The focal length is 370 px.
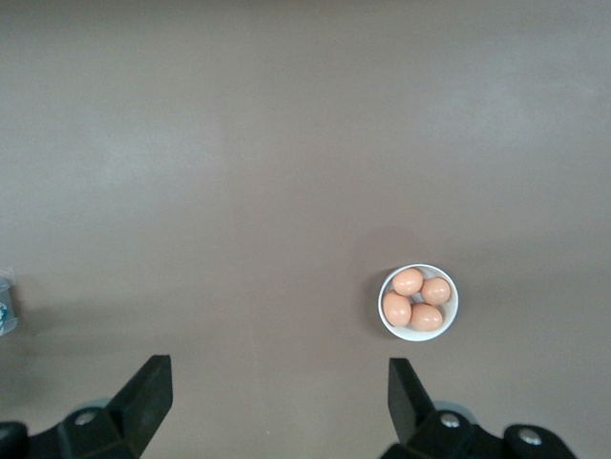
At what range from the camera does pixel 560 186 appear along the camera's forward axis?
564 mm

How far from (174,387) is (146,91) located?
48.1 cm

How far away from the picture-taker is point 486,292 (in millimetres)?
588

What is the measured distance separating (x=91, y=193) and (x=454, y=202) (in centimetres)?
57.1

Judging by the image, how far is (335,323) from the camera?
60.0cm

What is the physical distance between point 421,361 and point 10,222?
705 mm

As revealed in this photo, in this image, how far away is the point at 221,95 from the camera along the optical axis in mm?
556

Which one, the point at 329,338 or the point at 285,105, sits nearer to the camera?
the point at 285,105

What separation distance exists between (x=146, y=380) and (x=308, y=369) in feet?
1.704

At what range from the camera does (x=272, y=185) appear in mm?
573

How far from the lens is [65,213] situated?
23.03 inches

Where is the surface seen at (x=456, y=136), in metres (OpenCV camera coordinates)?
(0.226, -0.144, 0.558)

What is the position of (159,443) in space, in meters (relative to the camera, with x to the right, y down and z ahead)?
(-0.256, 0.367, 0.634)

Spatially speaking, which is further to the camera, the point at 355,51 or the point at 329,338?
the point at 329,338

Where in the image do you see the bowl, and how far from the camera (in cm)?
(418, 301), 57.4 cm

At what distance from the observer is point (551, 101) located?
54.9 centimetres

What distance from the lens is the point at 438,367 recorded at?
1.987 ft
